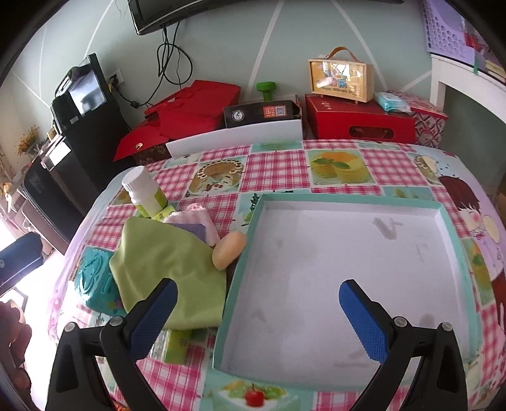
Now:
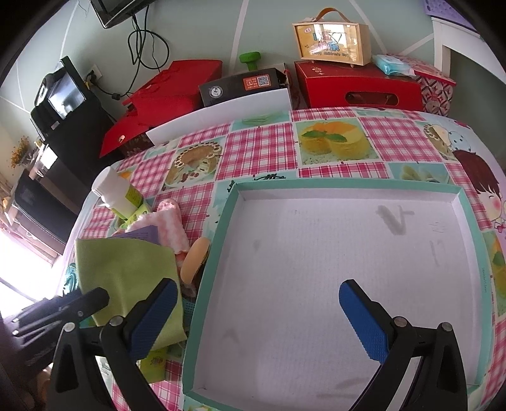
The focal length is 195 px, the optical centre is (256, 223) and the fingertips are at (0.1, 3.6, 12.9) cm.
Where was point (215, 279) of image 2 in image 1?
[245, 269]
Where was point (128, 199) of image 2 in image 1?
[156, 199]
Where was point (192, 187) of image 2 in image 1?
[217, 196]
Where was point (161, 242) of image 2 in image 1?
[199, 234]
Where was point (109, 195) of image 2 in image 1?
[138, 192]
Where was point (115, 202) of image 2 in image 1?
[143, 200]
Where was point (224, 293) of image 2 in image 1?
[252, 282]
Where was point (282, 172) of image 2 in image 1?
[297, 189]
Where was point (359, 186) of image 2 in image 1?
[359, 202]
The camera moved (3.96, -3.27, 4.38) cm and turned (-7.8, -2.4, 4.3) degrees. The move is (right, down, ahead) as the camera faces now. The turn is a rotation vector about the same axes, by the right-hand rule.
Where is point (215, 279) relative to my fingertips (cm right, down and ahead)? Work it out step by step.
Match in image 1: (245, 269)
Lens distortion: small
With the camera's turn undone = (245, 269) rotated by (7.8, 2.4, -4.3) degrees = (256, 242)
Shift in x = 256 - 215 = 41 px
Pixels from centre = 256 - 256 = 0 px
Depth = (focal length * move right - pixels from centre * move ahead) / shift = (195 * 3.96 - 0 * 4.38) / 41 = (772.2 - 0) / 41 = 772.2 / 41 = 18.8 cm
Right of the camera ≈ -4.2 cm
Down from the camera ≈ 5.8 cm
From the fingertips = (right, down, depth) - fingertips = (-4.2, 5.8, 18.8) - (0.1, 3.6, 12.9) = (-4.3, 2.2, 5.9) cm
Would the fingertips close on that exact spot? no
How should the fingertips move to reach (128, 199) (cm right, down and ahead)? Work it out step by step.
Match in image 1: (156, 199)
Lens distortion: too large to triangulate
Depth ≈ 26.3 cm
Right of the camera ≈ -20.6 cm
Down from the camera ≈ -3.8 cm
From the fingertips = (right, down, depth) - fingertips = (-20.6, -3.8, 26.3) - (0.1, 3.6, 12.9) = (-20.7, -7.4, 13.4) cm
Would the fingertips close on that exact spot? no
